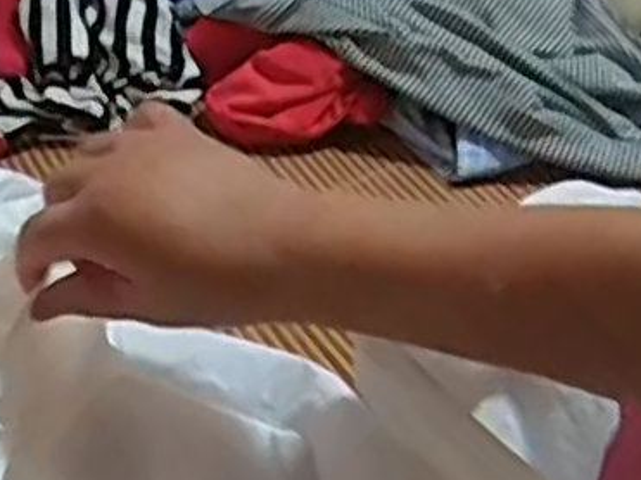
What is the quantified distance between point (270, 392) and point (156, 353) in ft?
0.193

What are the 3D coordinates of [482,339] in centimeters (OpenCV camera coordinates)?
(5.9, 3.6, 41.7)

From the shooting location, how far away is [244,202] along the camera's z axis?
456mm

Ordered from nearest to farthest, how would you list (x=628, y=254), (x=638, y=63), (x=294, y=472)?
1. (x=628, y=254)
2. (x=294, y=472)
3. (x=638, y=63)

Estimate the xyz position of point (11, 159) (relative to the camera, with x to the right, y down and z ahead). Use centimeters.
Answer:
(-18.8, -4.9, 66.8)

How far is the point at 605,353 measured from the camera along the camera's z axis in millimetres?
396

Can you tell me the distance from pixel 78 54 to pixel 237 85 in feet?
0.339

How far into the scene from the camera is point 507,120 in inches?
25.60

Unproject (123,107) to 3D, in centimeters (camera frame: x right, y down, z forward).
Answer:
(-12.1, -8.1, 67.6)

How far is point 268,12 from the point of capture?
2.247 ft

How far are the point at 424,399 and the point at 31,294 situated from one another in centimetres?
18.0

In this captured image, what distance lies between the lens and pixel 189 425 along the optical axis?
50.9cm

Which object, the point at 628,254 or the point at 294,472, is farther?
the point at 294,472

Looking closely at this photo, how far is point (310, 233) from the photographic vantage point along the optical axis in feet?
1.454

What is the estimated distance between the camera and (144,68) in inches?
27.09

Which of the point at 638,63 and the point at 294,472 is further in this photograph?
the point at 638,63

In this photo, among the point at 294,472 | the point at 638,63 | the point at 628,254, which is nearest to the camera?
the point at 628,254

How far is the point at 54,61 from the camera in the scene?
2.244 ft

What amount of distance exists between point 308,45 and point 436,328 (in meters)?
0.295

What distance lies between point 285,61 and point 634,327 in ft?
1.133

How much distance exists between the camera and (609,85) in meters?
0.668

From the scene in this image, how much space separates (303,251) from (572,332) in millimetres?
108
